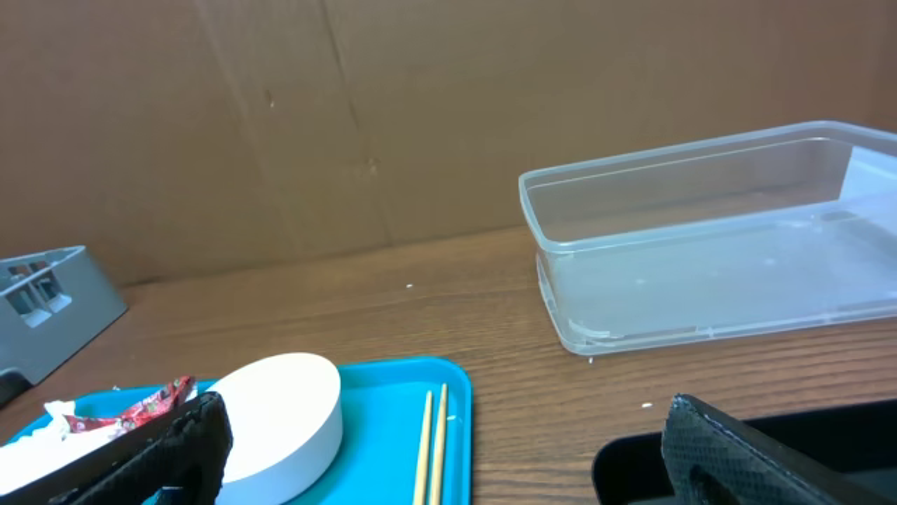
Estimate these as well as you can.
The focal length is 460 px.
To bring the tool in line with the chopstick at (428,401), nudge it left.
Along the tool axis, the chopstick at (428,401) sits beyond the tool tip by 20 centimeters.
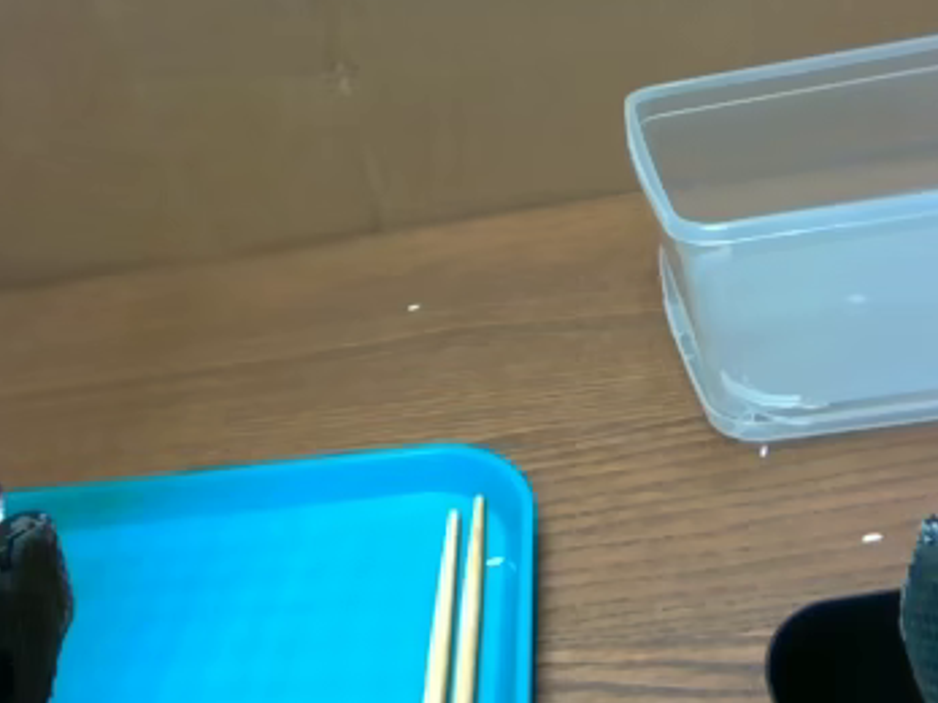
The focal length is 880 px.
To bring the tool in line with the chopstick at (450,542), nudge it left.
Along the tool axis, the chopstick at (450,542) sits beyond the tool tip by 20 centimeters.
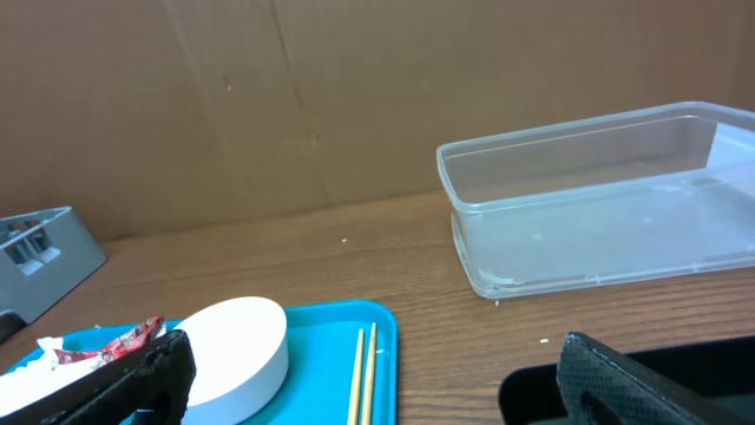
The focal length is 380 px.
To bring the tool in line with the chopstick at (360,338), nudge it left.
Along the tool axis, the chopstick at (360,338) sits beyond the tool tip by 20 centimeters.
